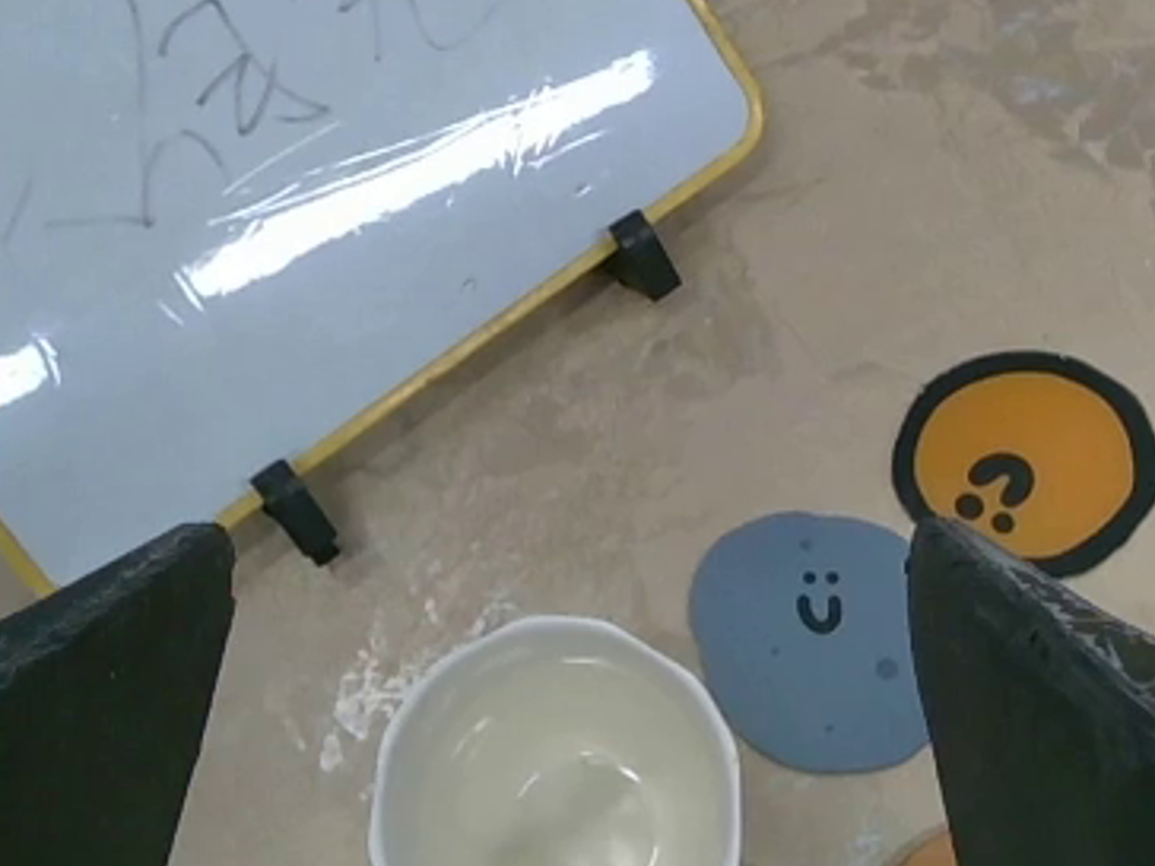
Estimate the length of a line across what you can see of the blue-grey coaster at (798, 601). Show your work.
Real span ≈ 8.3 cm
Edges: (791, 516), (818, 771)
Span in the image = √((818 - 791)² + (771 - 516)²) = 256 px
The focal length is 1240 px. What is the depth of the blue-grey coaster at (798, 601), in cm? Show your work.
Distance from the camera = focal length × real span / span in the image = 1240 × 8.3 / 256 = 40.2 cm
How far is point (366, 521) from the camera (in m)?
0.429
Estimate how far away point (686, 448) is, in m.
0.434
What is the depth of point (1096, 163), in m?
0.476
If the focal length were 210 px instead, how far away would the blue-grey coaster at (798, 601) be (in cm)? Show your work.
Distance from the camera = focal length × real span / span in the image = 210 × 8.3 / 256 = 6.8 cm
